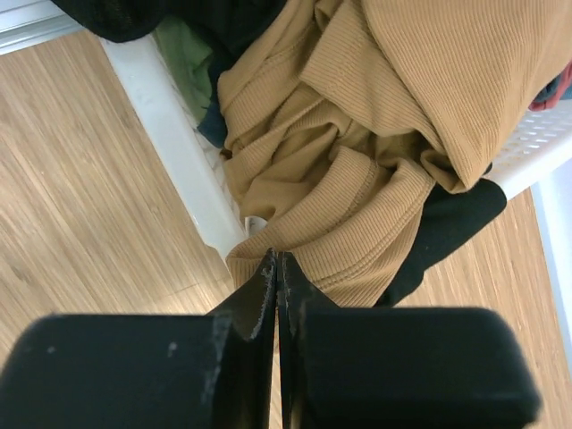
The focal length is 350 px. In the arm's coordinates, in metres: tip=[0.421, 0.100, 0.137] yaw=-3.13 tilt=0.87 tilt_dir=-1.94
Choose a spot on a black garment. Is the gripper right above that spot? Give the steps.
Black garment: at (456, 223)
Where the gripper would land: (214, 226)
Error right in the picture ≈ 0.114 m
Error up in the picture ≈ 0.009 m
Picture right, in the arm's axes = (cos(yaw), sin(yaw)) = (cos(-3.13), sin(-3.13)) = (-1.000, -0.012)
Picture up, in the arm's axes = (-sin(yaw), cos(yaw)) = (0.012, -1.000)
Move = error right × picture right + error up × picture up = 0.114 × (-1.000, -0.012) + 0.009 × (0.012, -1.000) = (-0.114, -0.010) m
Target = tip + move = (0.421, 0.100) + (-0.114, -0.010) = (0.307, 0.090) m
Distance to move = √((-0.114)² + (-0.010)²) = 0.114 m
Lined up (within 0.02 m)? 0.114 ≥ 0.02, so no
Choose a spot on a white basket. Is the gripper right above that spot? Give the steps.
White basket: at (170, 126)
Where the gripper would land: (214, 226)
Error right in the picture ≈ -0.041 m
Error up in the picture ≈ 0.055 m
Picture right, in the arm's axes = (cos(yaw), sin(yaw)) = (cos(-3.13), sin(-3.13)) = (-1.000, -0.012)
Picture up, in the arm's axes = (-sin(yaw), cos(yaw)) = (0.012, -1.000)
Move = error right × picture right + error up × picture up = -0.041 × (-1.000, -0.012) + 0.055 × (0.012, -1.000) = (0.042, -0.055) m
Target = tip + move = (0.421, 0.100) + (0.042, -0.055) = (0.463, 0.045) m
Distance to move = √(0.042² + (-0.055)²) = 0.069 m
Lined up (within 0.02 m)? 0.069 ≥ 0.02, so no
